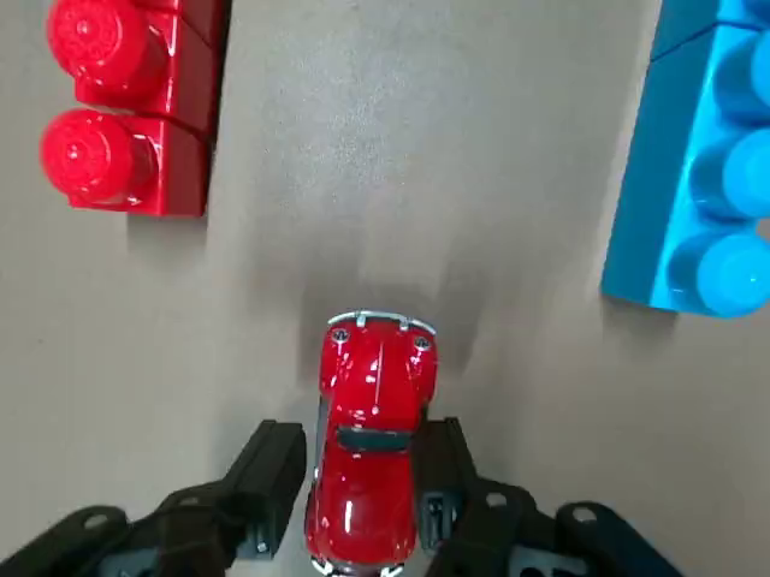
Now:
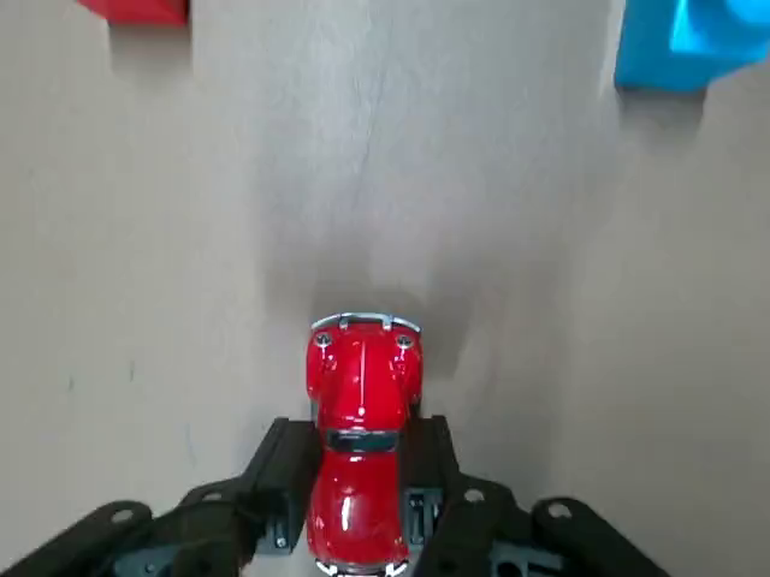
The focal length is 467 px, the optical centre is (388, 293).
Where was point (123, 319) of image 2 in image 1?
[122, 477]
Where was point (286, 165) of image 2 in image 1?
[291, 346]
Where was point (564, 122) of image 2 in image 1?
[551, 321]
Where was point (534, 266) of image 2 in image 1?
[516, 445]
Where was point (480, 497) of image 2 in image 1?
on the gripper
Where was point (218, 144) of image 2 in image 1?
[226, 324]
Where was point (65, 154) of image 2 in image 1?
[75, 323]
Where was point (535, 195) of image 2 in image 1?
[521, 384]
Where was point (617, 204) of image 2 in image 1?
[594, 395]
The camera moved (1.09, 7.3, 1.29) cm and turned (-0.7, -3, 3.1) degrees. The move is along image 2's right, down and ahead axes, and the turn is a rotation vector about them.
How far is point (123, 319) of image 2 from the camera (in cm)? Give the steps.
In image 1: (122, 477)
Lens distortion: small
Corrected for the turn = (122, 477) rotated by (0.7, 3, -3.1) degrees = (164, 479)
Disparity in y = 479 − 319 = 160 px
Pixels from centre = 479 − 293 = 186 px
Depth = (focal length × move down − pixels from centre × move ahead) / disparity = (467 × 7.3 − 186 × 1.29) / 160 = (3409.1 − 239.94) / 160 = 3169.16 / 160 = 19.8 cm
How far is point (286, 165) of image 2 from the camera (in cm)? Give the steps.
In image 1: (291, 346)
Lens distortion: small
Corrected for the turn = (291, 346) rotated by (0.7, 3, -3.1) degrees = (319, 344)
Disparity in y = 344 − 165 = 179 px
Pixels from centre = 344 − 293 = 51 px
Depth = (focal length × move down − pixels from centre × move ahead) / disparity = (467 × 7.3 − 51 × 1.29) / 179 = (3409.1 − 65.79) / 179 = 3343.31 / 179 = 18.7 cm
